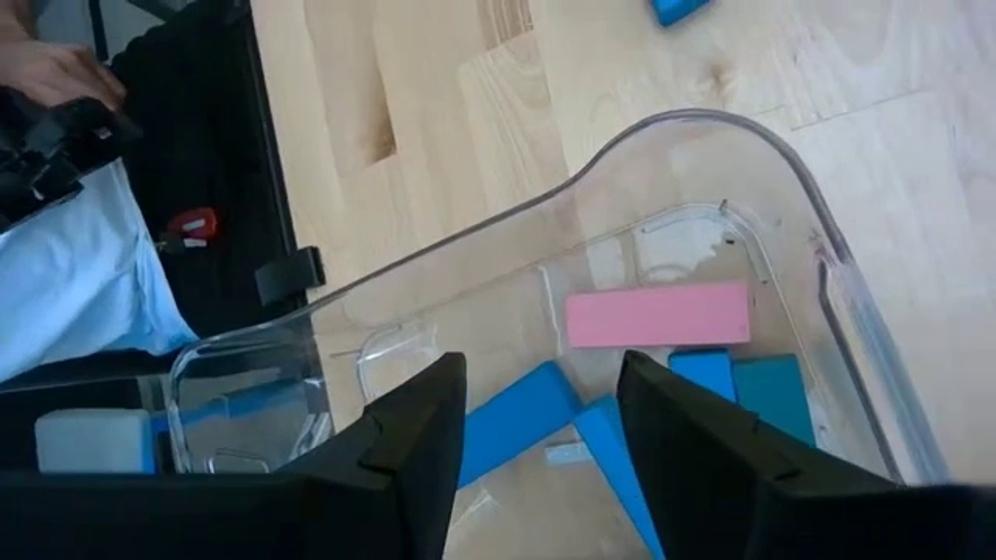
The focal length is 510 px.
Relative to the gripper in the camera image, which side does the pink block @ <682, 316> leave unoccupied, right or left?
Left.
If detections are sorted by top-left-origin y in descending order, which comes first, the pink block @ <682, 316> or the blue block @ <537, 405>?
The blue block.
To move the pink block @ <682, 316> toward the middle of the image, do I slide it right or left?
Left.
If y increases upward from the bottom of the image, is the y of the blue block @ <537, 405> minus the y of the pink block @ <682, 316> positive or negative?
Negative.
